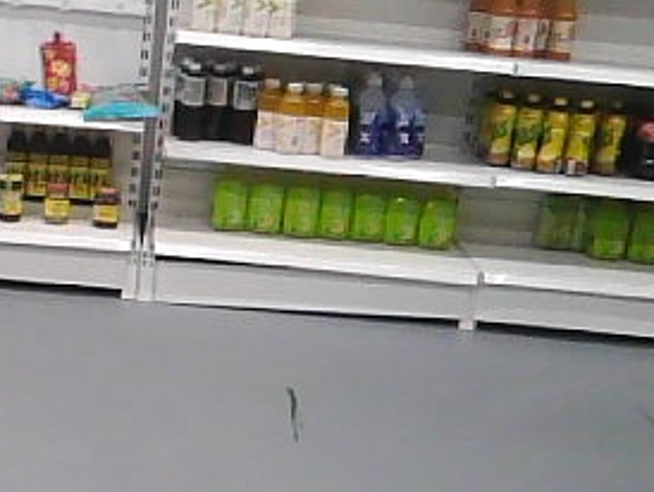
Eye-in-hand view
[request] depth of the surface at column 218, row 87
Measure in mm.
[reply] Around 3137 millimetres.
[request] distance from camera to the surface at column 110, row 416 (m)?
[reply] Approximately 2.364 metres.
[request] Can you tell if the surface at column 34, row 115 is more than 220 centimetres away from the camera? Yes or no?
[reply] Yes.
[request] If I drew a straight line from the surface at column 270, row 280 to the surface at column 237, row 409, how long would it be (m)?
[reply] Around 0.688 metres.
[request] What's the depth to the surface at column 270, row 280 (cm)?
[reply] Looks like 312.6 centimetres.
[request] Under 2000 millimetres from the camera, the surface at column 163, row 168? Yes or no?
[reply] No.
